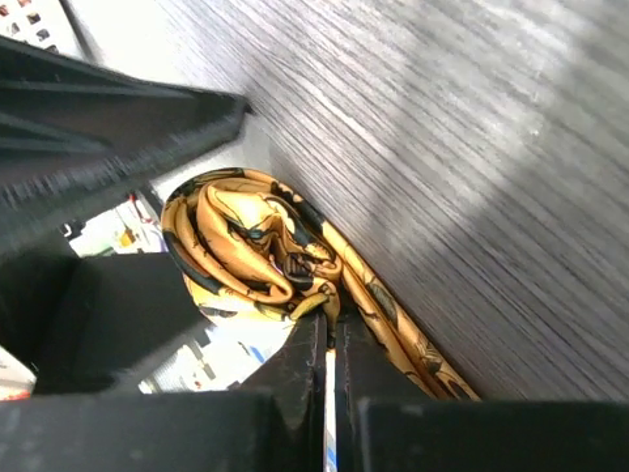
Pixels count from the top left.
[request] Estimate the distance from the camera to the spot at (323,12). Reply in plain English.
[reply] Its depth is about 8.9 cm.
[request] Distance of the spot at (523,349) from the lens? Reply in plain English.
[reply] Roughly 8.7 cm from the viewpoint.
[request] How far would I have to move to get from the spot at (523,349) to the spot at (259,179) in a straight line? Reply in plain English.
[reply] Around 8.9 cm, point to point.
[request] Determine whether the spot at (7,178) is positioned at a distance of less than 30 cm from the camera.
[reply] yes
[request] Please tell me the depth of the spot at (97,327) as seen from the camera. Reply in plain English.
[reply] It's roughly 18.7 cm from the lens.
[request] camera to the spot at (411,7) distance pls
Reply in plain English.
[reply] The spot at (411,7) sits about 7.0 cm away.
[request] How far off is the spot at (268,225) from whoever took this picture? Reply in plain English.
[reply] It's roughly 14.1 cm from the lens.
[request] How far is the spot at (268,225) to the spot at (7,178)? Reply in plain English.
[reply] Looks like 6.1 cm.
